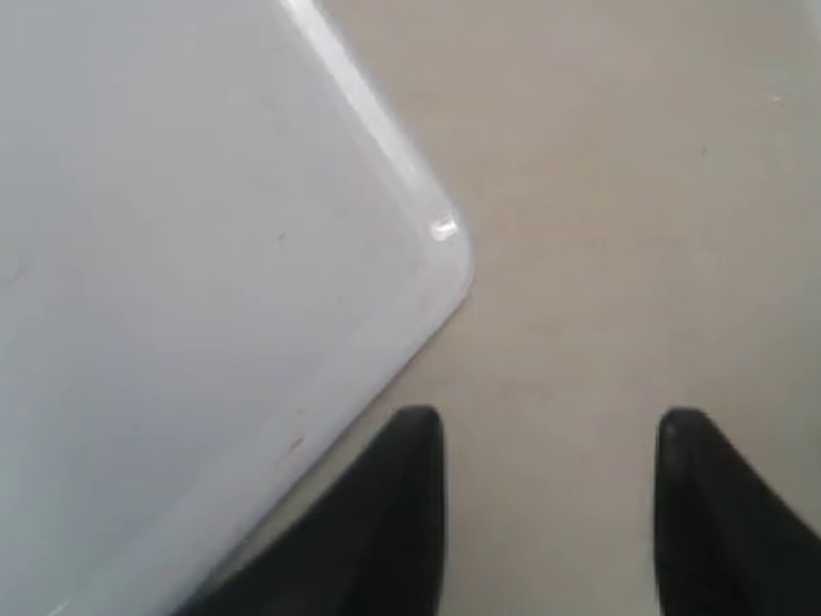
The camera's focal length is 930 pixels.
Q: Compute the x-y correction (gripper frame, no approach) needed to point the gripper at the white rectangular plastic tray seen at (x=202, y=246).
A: left: 10.8 centimeters, down: 3.7 centimeters
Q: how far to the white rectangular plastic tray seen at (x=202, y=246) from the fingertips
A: 20.5 centimeters
